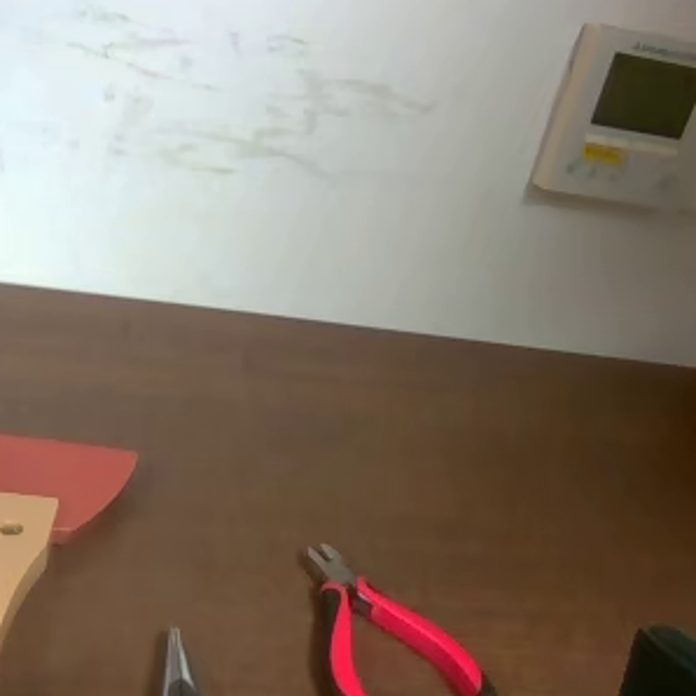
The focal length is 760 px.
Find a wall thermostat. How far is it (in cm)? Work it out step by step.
Location: (643, 99)
Opposite edges: (617, 200), (653, 35)
Apparent size = sqrt((653 - 617)^2 + (200 - 35)^2) = 169 px
Actual size: about 12.5 cm
Depth = focal length * actual size / apparent size = 760 * 12.5 / 169 = 56.2 cm
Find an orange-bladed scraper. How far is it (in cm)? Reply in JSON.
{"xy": [24, 484], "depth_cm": 37.3}
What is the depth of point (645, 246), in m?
0.662
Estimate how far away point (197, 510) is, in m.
0.401
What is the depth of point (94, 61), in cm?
54.0
